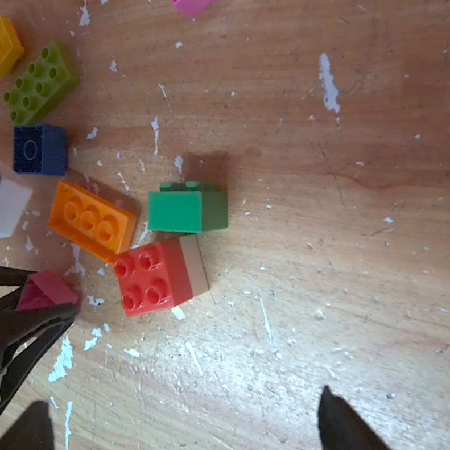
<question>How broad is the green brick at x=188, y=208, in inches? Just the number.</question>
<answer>0.9</answer>
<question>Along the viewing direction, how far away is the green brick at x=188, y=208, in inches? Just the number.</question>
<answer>7.5</answer>
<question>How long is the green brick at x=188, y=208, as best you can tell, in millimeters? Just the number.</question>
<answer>42</answer>
